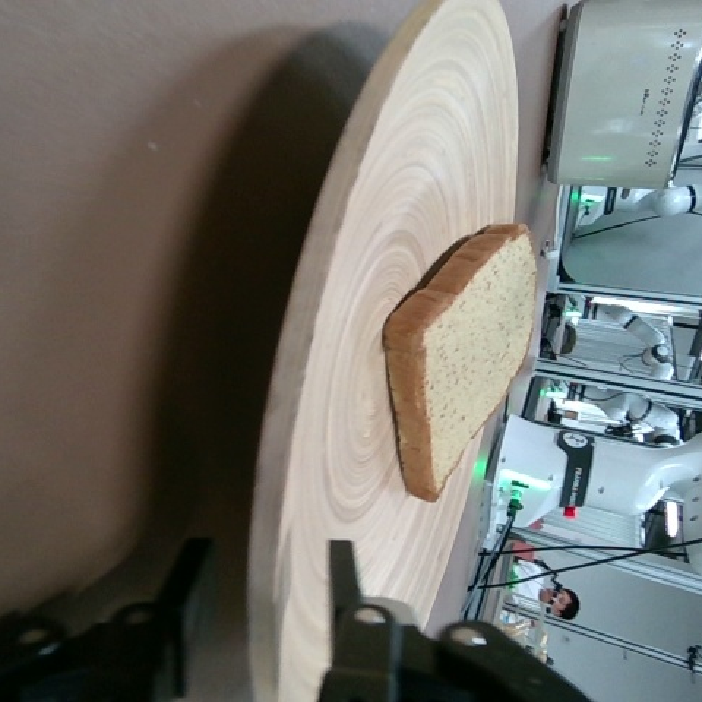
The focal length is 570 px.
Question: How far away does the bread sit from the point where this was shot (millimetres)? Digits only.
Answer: 277

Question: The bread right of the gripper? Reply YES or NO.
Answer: YES

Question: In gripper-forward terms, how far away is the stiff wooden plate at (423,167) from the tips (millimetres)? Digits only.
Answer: 83

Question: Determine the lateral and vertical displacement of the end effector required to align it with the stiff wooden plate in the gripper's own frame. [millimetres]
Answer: right by 59, up by 134

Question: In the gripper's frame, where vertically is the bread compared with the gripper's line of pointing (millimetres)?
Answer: up by 61

